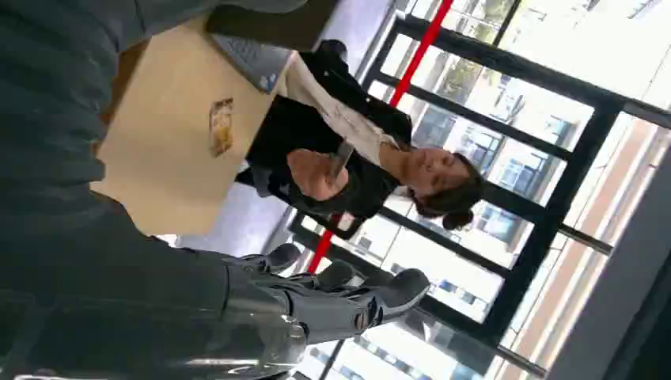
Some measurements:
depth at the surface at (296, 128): 1059 mm
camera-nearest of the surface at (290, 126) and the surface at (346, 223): the surface at (290, 126)
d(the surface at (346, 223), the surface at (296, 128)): 455 mm
